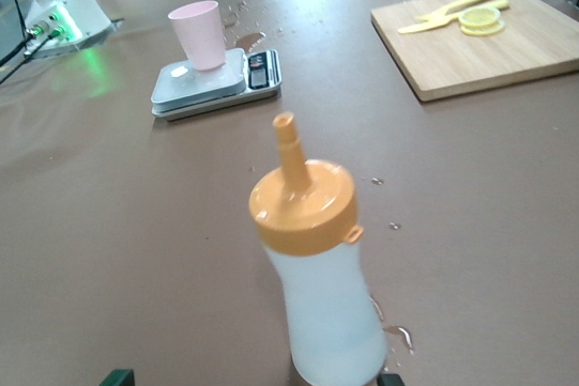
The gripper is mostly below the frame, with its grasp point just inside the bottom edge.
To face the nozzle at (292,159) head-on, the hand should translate 0.5 inches to the right and 3.5 inches up.
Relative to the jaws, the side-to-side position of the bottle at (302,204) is 0.7 inches to the right.
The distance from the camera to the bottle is 7.6 inches.
